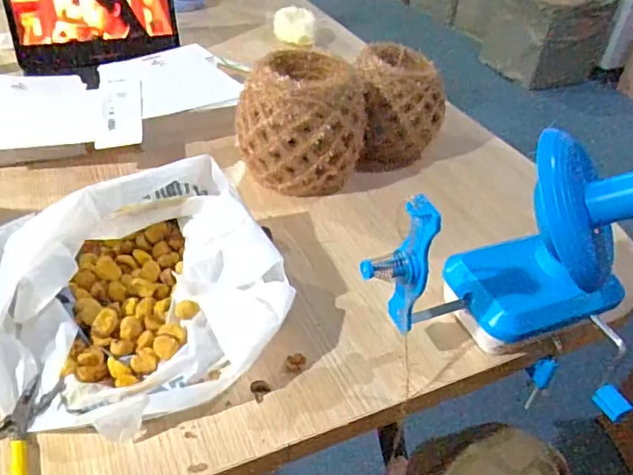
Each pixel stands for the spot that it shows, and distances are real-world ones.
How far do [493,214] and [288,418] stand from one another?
372 mm

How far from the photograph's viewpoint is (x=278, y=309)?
45.1 centimetres

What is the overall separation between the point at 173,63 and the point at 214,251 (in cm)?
44.7

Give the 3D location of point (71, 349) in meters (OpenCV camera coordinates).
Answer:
(-0.201, 0.092, 0.449)

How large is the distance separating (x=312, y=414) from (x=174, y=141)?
444 millimetres

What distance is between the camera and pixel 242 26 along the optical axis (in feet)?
3.708

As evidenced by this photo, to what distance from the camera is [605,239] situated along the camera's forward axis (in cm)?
47.9

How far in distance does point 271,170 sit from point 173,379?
0.976 ft

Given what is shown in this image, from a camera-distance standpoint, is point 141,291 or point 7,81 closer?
point 141,291

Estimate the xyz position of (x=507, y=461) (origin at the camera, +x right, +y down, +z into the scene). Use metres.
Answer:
(0.189, 0.221, 0.544)

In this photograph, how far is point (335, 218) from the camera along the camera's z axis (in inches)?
25.35

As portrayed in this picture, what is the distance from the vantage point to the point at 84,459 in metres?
0.397

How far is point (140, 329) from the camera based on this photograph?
1.549ft

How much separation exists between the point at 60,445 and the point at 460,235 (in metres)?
0.452

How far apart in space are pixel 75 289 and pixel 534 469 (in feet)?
1.546

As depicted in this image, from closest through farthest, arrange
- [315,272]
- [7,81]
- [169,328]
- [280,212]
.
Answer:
[169,328], [315,272], [280,212], [7,81]

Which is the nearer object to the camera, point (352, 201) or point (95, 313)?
point (95, 313)

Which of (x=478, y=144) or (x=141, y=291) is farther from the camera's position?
(x=478, y=144)

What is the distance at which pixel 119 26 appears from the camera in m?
0.947

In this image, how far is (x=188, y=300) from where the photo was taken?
1.602 feet

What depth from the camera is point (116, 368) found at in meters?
0.448

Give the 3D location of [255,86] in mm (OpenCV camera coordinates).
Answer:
(-68, -169, 616)

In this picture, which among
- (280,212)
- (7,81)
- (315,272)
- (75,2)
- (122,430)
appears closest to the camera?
(122,430)
